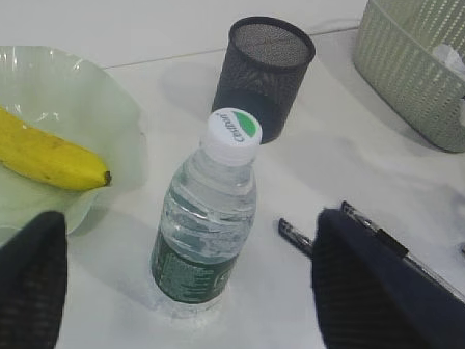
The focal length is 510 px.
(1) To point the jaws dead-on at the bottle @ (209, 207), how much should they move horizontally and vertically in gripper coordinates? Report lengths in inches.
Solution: right by 0.5 inches, down by 3.4 inches
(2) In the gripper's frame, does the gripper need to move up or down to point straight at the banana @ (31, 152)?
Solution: down
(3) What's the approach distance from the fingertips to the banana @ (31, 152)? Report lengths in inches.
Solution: 11.1 inches
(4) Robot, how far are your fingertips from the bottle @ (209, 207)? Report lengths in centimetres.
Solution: 18.1 centimetres
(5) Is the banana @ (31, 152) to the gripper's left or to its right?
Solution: left
